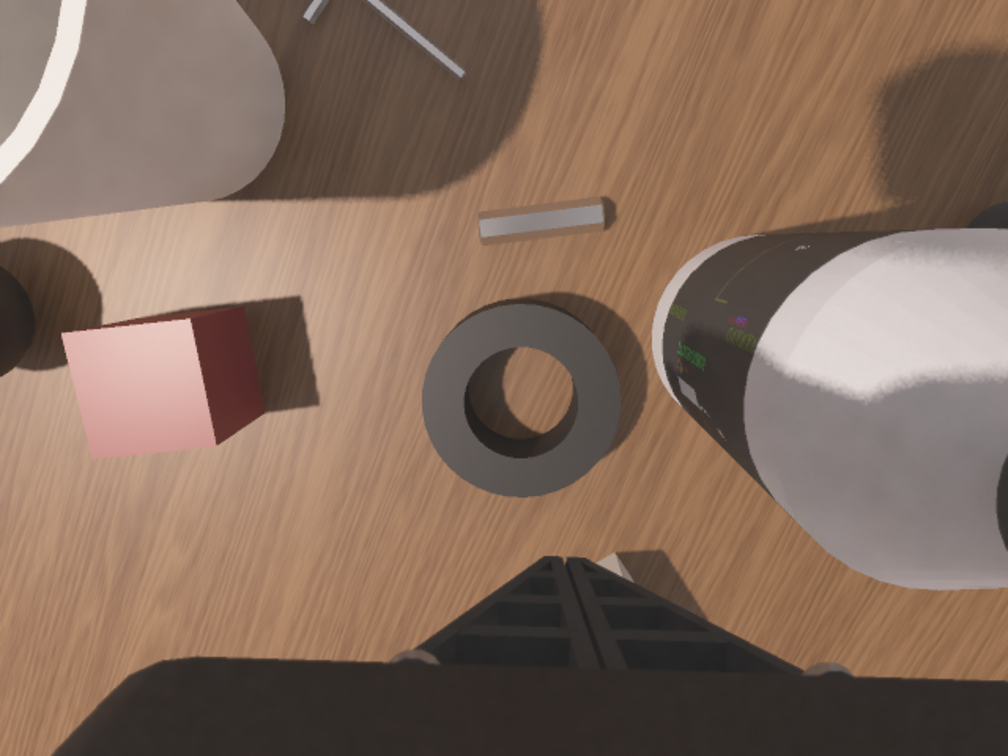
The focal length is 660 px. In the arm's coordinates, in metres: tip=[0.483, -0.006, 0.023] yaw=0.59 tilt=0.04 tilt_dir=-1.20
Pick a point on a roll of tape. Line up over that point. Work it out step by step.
Roll of tape: pixel (526, 455)
Where the gripper would land: (541, 412)
Offset right in the image ≈ -0.005 m
Offset up in the image ≈ -0.009 m
Image right, in the arm's axes = (cos(yaw), sin(yaw)) = (cos(0.59), sin(0.59)) = (0.831, 0.556)
Image up, in the arm's axes = (-sin(yaw), cos(yaw)) = (-0.556, 0.831)
Move = offset right × image right + offset up × image up = -0.005 × (0.831, 0.556) + (-0.009) × (-0.556, 0.831) = (0.001, -0.010) m
Goal = tip + move = (0.483, -0.006) + (0.001, -0.010) = (0.484, -0.016) m
Distance to move = √(0.001² + (-0.010)²) = 0.010 m
Lined up before the move (within 0.02 m)? 0.010 < 0.02, so yes
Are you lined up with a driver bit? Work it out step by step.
Driver bit: pixel (541, 221)
Where the gripper would land: (541, 412)
Offset right in the image ≈ -0.003 m
Offset up in the image ≈ 0.057 m
Image right, in the arm's axes = (cos(yaw), sin(yaw)) = (cos(0.59), sin(0.59)) = (0.831, 0.556)
Image up, in the arm's axes = (-sin(yaw), cos(yaw)) = (-0.556, 0.831)
Move = offset right × image right + offset up × image up = -0.003 × (0.831, 0.556) + 0.057 × (-0.556, 0.831) = (-0.034, 0.046) m
Goal = tip + move = (0.483, -0.006) + (-0.034, 0.046) = (0.449, 0.040) m
Distance to move = √((-0.034)² + 0.046²) = 0.057 m
Lined up (within 0.02 m)? 0.057 ≥ 0.02, so no
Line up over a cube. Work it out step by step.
Cube: pixel (164, 381)
Where the gripper would land: (541, 412)
Offset right in the image ≈ -0.099 m
Offset up in the image ≈ 0.014 m
Image right, in the arm's axes = (cos(yaw), sin(yaw)) = (cos(0.59), sin(0.59)) = (0.831, 0.556)
Image up, in the arm's axes = (-sin(yaw), cos(yaw)) = (-0.556, 0.831)
Move = offset right × image right + offset up × image up = -0.099 × (0.831, 0.556) + 0.014 × (-0.556, 0.831) = (-0.090, -0.043) m
Goal = tip + move = (0.483, -0.006) + (-0.090, -0.043) = (0.393, -0.049) m
Distance to move = √((-0.090)² + (-0.043)²) = 0.100 m
Lined up before the move (within 0.02 m)? 0.100 ≥ 0.02, so no
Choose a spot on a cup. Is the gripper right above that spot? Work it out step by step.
Cup: pixel (131, 106)
Where the gripper would land: (541, 412)
Offset right in the image ≈ -0.070 m
Offset up in the image ≈ 0.071 m
Image right, in the arm's axes = (cos(yaw), sin(yaw)) = (cos(0.59), sin(0.59)) = (0.831, 0.556)
Image up, in the arm's axes = (-sin(yaw), cos(yaw)) = (-0.556, 0.831)
Move = offset right × image right + offset up × image up = -0.070 × (0.831, 0.556) + 0.071 × (-0.556, 0.831) = (-0.098, 0.020) m
Goal = tip + move = (0.483, -0.006) + (-0.098, 0.020) = (0.385, 0.014) m
Distance to move = √((-0.098)² + 0.020²) = 0.100 m
Lined up (within 0.02 m)? 0.100 ≥ 0.02, so no
